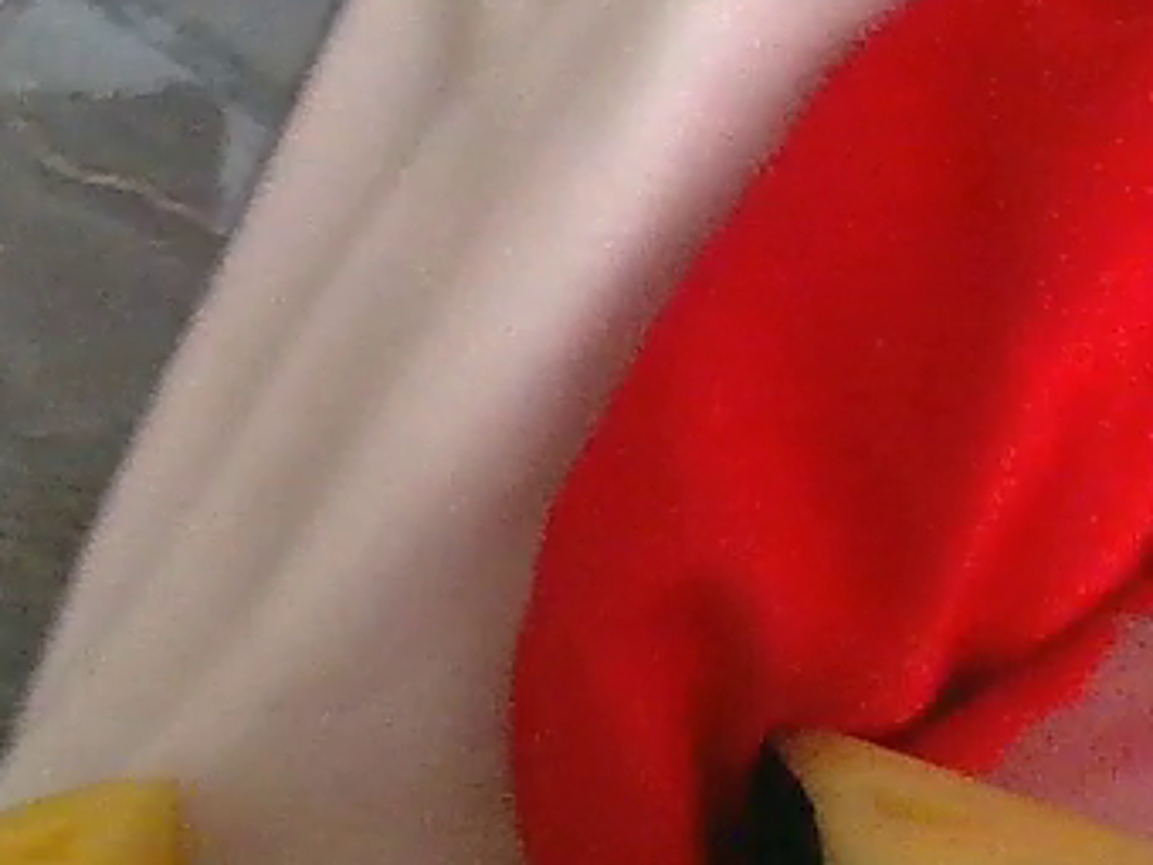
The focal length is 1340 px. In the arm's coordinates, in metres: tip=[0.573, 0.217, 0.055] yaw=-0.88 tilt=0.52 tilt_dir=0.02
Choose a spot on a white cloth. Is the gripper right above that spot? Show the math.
White cloth: pixel (320, 581)
Going straight down, the gripper lands at: (461, 805)
Offset right in the picture ≈ -0.009 m
Offset up in the picture ≈ 0.016 m
Picture right, in the arm's axes = (cos(yaw), sin(yaw)) = (cos(-0.88), sin(-0.88)) = (0.637, -0.771)
Picture up, in the arm's axes = (-sin(yaw), cos(yaw)) = (0.771, 0.637)
Move = offset right × picture right + offset up × picture up = -0.009 × (0.637, -0.771) + 0.016 × (0.771, 0.637) = (0.007, 0.017) m
Goal = tip + move = (0.573, 0.217) + (0.007, 0.017) = (0.580, 0.234) m
Distance to move = √(0.007² + 0.017²) = 0.018 m
Lined up (within 0.02 m)? 0.018 < 0.02, so yes
